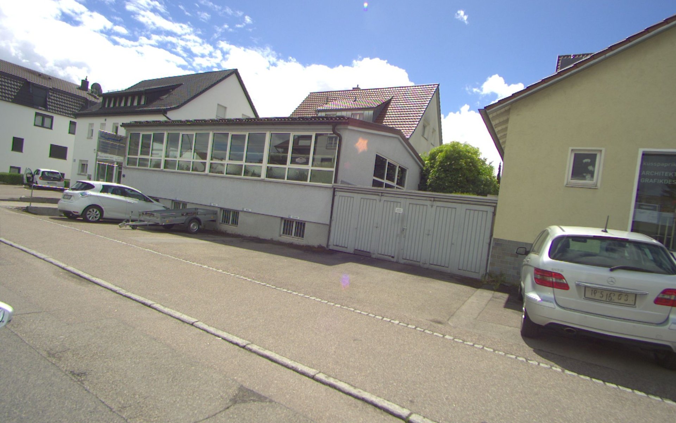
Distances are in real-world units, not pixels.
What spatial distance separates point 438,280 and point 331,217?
4.58 meters

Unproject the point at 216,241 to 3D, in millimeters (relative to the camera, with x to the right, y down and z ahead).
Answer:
(-4200, 675, 11877)

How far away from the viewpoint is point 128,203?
14.0 m

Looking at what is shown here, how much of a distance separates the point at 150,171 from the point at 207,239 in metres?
8.25

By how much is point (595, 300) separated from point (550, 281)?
502 millimetres

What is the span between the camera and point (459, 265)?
963 cm

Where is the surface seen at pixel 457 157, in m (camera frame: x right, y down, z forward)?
(5.91, -3.08, 17.46)

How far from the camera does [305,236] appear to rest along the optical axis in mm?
12767

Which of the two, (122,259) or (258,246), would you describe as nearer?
(122,259)

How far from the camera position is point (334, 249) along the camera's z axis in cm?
1178

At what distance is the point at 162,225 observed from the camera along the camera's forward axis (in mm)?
12528

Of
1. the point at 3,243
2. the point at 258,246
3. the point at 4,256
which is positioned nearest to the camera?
the point at 4,256

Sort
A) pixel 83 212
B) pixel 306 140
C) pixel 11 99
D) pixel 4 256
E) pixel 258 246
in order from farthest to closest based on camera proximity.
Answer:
pixel 11 99, pixel 306 140, pixel 83 212, pixel 258 246, pixel 4 256

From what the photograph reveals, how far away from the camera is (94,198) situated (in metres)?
13.0

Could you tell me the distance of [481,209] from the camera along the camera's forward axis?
9.43m

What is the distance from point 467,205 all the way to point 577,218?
8.35ft

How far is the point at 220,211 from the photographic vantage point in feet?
49.8

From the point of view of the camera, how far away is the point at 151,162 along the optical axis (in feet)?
58.9

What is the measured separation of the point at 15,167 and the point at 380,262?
41.5m

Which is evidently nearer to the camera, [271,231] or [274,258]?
[274,258]

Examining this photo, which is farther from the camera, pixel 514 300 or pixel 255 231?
pixel 255 231

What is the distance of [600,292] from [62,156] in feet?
154

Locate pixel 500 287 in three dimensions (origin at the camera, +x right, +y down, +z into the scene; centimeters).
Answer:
(398, 157, 859)
